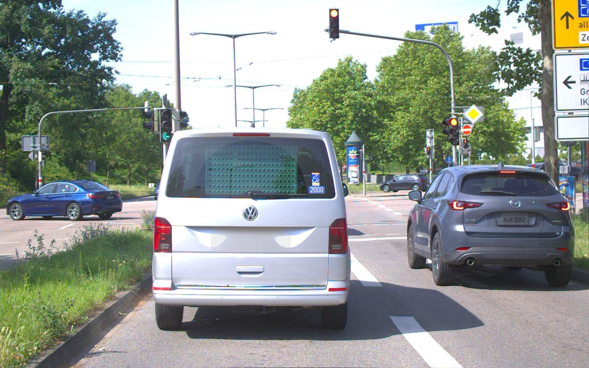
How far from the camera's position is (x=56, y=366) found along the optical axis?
7768mm

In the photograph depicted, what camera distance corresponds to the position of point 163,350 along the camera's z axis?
357 inches

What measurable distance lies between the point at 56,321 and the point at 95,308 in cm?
170

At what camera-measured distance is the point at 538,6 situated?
27.8m

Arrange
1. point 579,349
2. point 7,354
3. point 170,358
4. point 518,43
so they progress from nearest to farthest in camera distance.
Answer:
point 7,354
point 170,358
point 579,349
point 518,43

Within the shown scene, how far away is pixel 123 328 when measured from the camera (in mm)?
10409

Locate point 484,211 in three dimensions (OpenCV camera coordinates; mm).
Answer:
(2476, 394, 13554)

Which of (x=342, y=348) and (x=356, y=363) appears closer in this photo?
(x=356, y=363)

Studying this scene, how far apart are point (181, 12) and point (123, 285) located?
17873 mm

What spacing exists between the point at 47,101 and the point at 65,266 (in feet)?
194

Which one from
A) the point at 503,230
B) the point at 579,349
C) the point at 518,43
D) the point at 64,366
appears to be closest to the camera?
the point at 64,366

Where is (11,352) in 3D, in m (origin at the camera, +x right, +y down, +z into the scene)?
(-1.96, 1.20, 7.34)

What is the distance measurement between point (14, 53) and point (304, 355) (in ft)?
233

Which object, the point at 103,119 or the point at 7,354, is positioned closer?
the point at 7,354

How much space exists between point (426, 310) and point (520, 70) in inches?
543

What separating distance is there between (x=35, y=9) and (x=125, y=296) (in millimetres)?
65404

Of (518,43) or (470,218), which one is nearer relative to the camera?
(470,218)

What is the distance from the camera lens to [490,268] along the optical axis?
1412 centimetres

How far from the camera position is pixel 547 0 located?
78.3 ft

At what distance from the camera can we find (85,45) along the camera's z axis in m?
78.1

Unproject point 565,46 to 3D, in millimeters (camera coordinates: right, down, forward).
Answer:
(5297, -2577, 20382)

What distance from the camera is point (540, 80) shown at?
79.3 feet

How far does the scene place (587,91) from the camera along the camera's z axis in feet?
66.7
